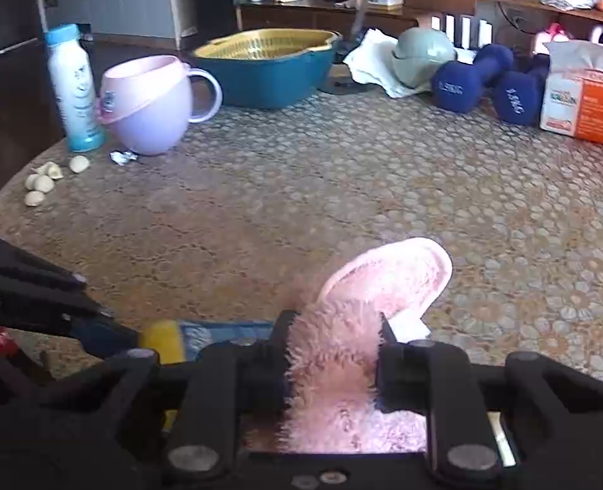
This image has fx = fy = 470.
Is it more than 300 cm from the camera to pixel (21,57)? yes
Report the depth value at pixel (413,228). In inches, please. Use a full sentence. Looking through the camera, pixel (413,228) is about 14.0 in away.
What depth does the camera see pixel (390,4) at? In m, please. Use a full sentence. The camera sees pixel (390,4) at a depth of 1.842 m.
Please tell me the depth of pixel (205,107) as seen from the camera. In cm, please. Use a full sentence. The camera sees pixel (205,107) at a depth of 51.9 cm.
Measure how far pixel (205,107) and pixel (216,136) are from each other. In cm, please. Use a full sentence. The distance of pixel (205,107) from pixel (216,136) is about 3.7 cm.
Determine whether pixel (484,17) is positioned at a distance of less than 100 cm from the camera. no
